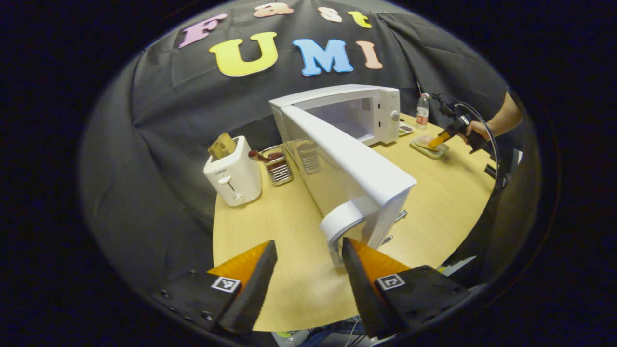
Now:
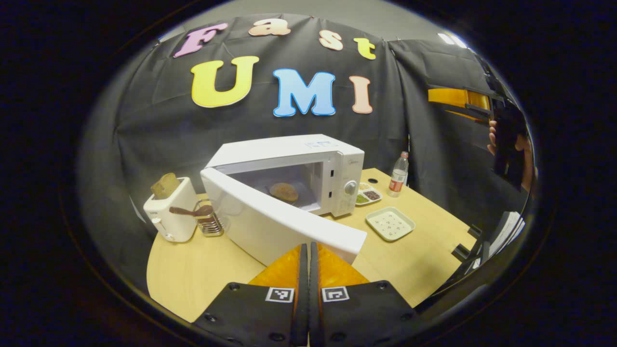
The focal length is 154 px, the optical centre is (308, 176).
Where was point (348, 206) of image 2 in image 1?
[394, 134]
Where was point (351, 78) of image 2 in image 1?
[357, 42]
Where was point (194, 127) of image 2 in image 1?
[230, 96]
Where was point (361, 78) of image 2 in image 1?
[366, 42]
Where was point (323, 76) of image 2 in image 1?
[335, 42]
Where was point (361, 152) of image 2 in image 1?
[397, 90]
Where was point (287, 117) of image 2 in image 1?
[315, 75]
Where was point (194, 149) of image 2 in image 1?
[235, 115]
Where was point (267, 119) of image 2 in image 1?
[297, 79]
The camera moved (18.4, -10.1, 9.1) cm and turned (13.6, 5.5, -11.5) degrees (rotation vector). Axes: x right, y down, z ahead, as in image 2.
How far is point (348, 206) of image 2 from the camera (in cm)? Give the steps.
Match in image 1: (394, 134)
Lens distortion: too large to triangulate
Estimated depth ≈ 52.0 cm
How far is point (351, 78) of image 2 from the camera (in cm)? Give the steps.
Match in image 1: (357, 42)
Lens distortion: too large to triangulate
Estimated depth ≈ 75.6 cm
